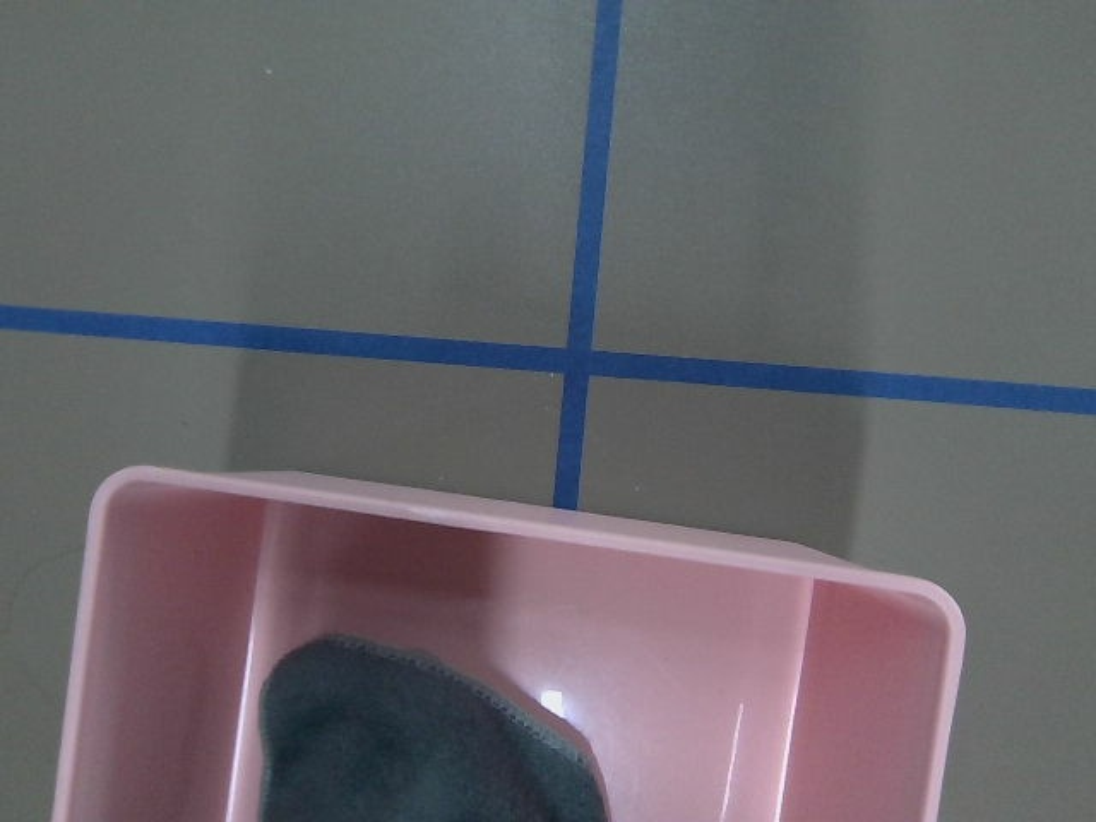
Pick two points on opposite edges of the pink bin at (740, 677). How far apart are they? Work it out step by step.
Real size ≈ 24.8 cm
Edge pixels: (76, 644), (961, 644)
Size in the image = 961 - 76 = 885 px
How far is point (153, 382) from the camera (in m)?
0.331
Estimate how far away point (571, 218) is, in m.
0.321
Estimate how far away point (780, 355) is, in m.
0.317
